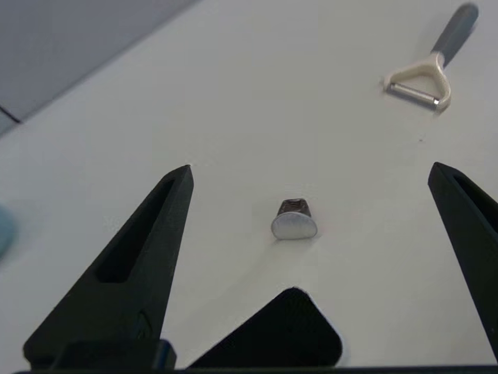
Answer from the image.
What would you say the width of the small dark foil-ended capsule @ x=292, y=225 is? Roughly is fine. Don't use digits.
three centimetres

Depth reading at the small dark foil-ended capsule @ x=292, y=225? Roughly is fine. Don't use digits.
twenty-six centimetres

